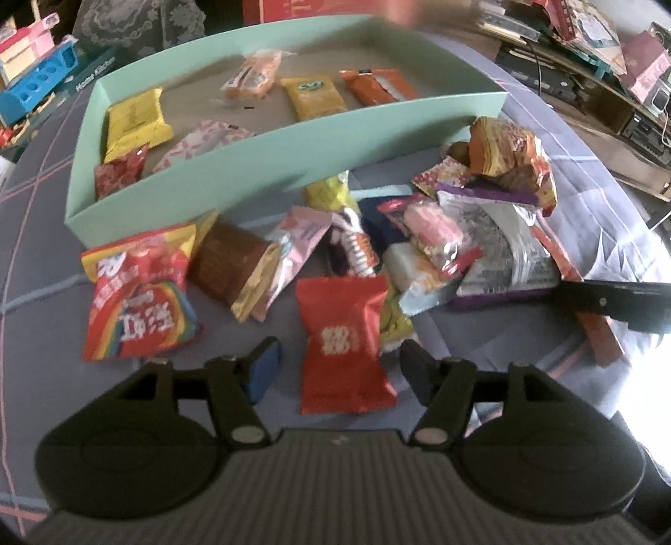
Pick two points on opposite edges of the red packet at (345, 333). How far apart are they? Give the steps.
Actual size: about 7.0 cm
Edges: (343, 277), (349, 412)
Size in pixels = sqrt((349 - 343)^2 + (412 - 277)^2) = 135 px
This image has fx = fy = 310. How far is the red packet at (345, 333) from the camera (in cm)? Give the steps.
Depth = focal length * actual size / size in pixels = 310 * 7.0 / 135 = 16.1 cm
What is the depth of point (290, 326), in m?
0.173
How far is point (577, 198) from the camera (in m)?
0.253
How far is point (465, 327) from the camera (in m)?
0.180
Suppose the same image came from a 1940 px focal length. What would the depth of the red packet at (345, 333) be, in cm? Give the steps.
Depth = focal length * actual size / size in pixels = 1940 * 7.0 / 135 = 100.6 cm
